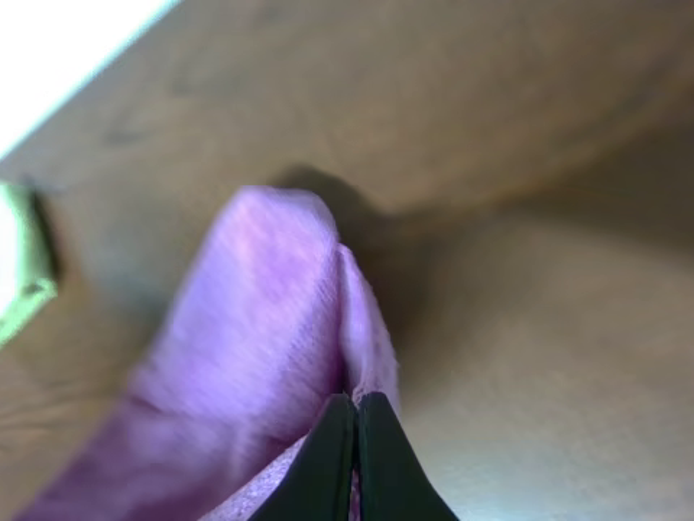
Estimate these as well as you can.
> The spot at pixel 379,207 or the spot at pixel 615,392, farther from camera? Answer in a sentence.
The spot at pixel 379,207 is the more distant one.
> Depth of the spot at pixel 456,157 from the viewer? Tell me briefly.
Maybe 0.28 m.
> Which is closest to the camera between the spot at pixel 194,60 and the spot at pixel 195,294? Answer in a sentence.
It's the spot at pixel 195,294.
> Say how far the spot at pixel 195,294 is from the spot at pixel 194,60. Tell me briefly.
0.23 m or so.
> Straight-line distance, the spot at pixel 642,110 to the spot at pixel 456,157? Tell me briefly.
Best guess: 0.10 m.
